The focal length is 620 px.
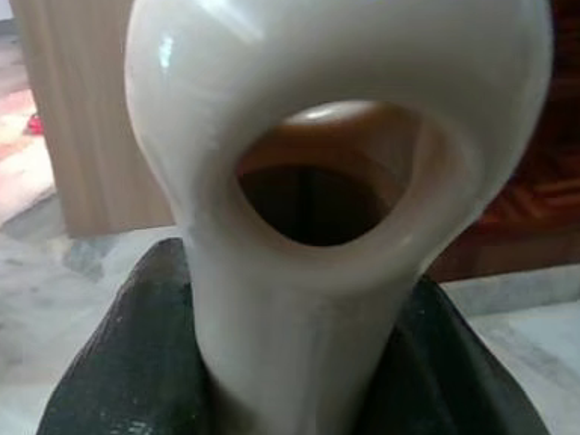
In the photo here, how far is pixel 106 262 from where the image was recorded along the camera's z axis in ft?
4.098

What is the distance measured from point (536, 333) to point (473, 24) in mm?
1125

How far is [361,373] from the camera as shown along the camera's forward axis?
65 mm

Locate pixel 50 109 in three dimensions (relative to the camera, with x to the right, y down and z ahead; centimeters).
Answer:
(-46.8, -21.1, 116.3)

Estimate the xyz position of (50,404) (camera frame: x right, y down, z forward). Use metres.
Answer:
(-0.024, 0.019, 0.059)

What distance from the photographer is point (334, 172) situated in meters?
0.061

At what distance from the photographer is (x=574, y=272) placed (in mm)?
1111

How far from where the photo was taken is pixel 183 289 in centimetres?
6.7

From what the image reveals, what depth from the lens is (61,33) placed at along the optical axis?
1090 mm

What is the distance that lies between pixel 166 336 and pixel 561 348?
3.627 feet

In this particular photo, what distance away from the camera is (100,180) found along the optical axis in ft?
4.156

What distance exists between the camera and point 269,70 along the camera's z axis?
0.050 m

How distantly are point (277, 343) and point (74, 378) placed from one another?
0.068 feet

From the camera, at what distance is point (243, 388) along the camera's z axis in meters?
0.064

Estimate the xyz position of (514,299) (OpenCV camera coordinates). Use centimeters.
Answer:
(38.5, 14.3, 111.0)

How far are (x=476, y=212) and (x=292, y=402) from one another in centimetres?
2.7

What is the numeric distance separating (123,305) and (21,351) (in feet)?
3.566
